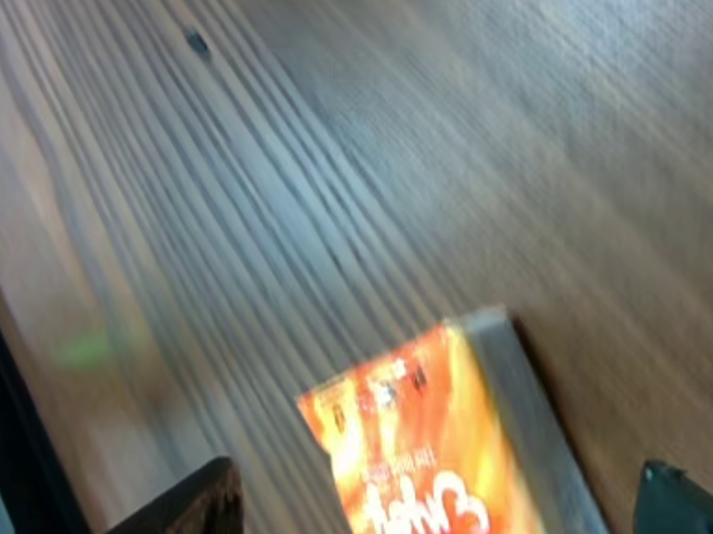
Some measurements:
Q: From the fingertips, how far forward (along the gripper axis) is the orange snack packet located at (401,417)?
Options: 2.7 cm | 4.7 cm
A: 2.7 cm
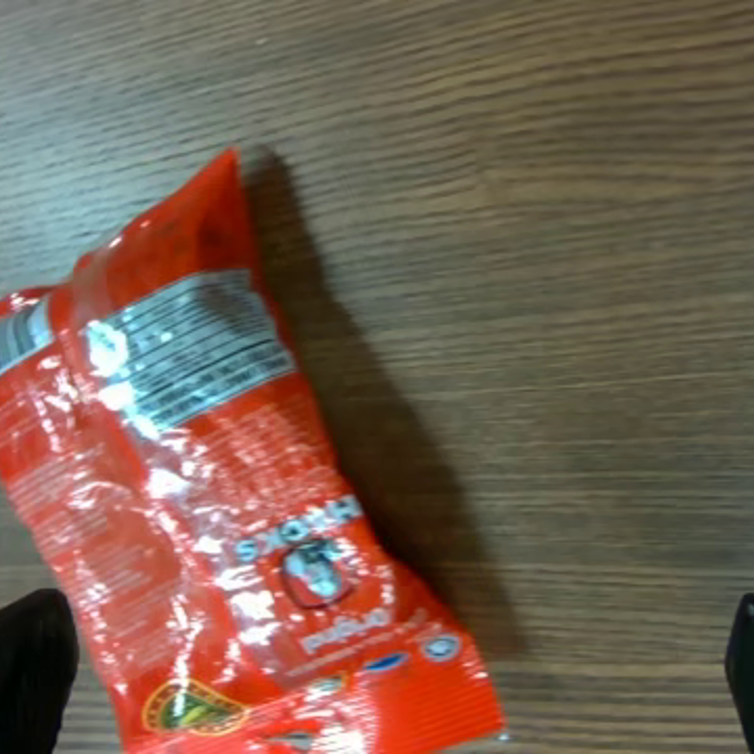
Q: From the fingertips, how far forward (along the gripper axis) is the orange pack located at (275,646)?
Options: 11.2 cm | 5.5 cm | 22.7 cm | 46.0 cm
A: 5.5 cm
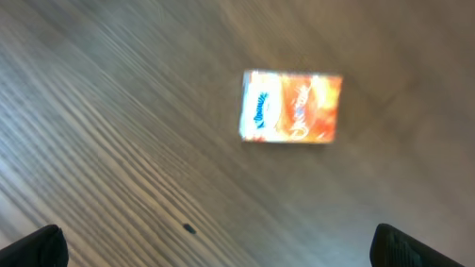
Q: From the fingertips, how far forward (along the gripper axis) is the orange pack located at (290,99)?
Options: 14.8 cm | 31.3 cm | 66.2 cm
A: 14.8 cm
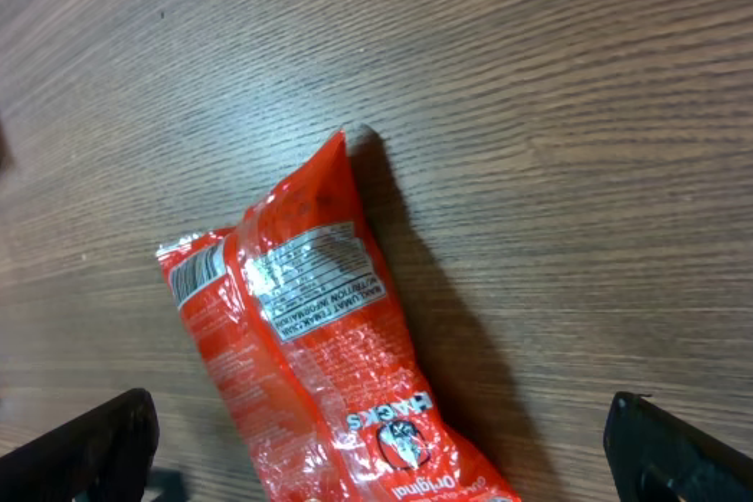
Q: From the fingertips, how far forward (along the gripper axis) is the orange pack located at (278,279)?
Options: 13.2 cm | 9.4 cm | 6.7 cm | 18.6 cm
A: 6.7 cm
